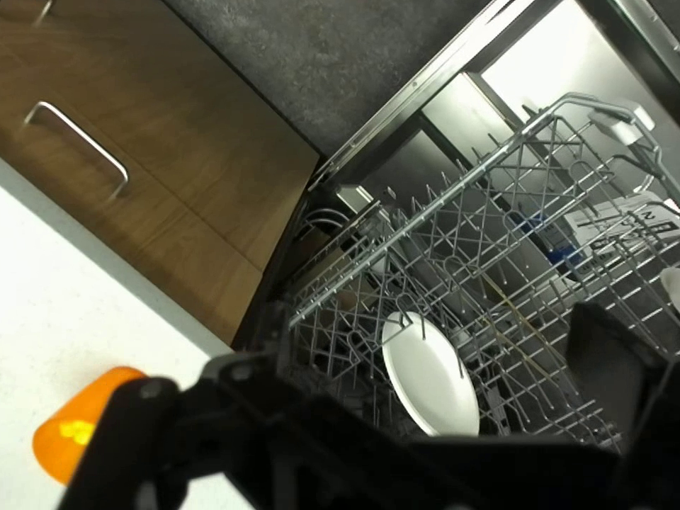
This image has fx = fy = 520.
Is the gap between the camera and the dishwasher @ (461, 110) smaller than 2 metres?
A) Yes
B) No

A

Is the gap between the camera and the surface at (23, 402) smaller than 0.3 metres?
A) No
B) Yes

A

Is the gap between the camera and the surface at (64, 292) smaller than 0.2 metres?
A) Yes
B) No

B

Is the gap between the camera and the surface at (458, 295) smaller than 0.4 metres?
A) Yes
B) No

B

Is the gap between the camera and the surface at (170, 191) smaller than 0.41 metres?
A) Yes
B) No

B

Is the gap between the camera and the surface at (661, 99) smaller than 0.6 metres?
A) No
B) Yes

A

